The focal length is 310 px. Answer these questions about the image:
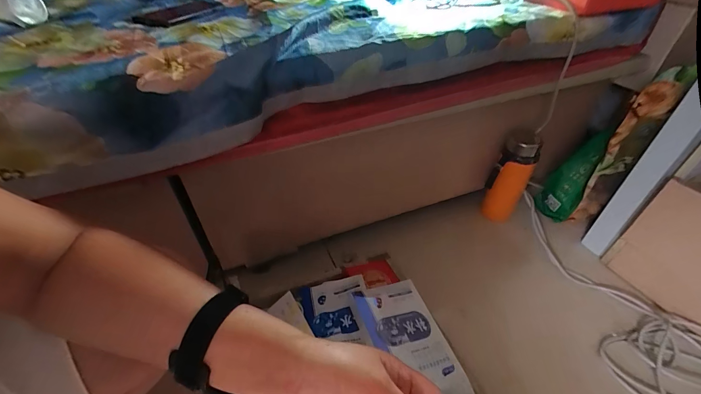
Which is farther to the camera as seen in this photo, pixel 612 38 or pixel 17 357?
pixel 612 38

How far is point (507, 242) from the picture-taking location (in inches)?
31.75

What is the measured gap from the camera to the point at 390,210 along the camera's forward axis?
2.369ft

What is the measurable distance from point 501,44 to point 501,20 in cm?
5.1

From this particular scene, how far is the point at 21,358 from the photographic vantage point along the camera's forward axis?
0.837 feet

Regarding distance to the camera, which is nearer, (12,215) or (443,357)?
(12,215)

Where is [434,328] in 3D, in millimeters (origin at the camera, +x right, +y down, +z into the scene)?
(138, 216, 525)

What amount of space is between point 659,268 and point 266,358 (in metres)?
0.76

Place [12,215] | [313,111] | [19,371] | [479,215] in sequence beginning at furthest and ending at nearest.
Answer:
1. [479,215]
2. [313,111]
3. [19,371]
4. [12,215]

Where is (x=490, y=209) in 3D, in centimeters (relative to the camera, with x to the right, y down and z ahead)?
(35.3, 3.1, 80.6)

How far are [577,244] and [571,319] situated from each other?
7.21 inches

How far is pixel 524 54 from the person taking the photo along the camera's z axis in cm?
53.2

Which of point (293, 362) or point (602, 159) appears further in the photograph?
point (602, 159)

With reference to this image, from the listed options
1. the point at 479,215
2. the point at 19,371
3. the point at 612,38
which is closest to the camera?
the point at 19,371

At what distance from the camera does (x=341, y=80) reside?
428 millimetres

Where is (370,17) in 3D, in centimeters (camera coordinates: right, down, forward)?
(3.3, -30.3, 52.8)

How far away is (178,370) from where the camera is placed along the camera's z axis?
242 millimetres

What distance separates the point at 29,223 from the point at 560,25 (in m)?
0.75

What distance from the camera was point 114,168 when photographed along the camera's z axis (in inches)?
14.65

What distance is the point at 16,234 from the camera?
0.22 metres

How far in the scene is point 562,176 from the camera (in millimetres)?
790

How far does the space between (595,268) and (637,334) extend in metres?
0.18

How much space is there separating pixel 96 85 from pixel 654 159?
89.9cm
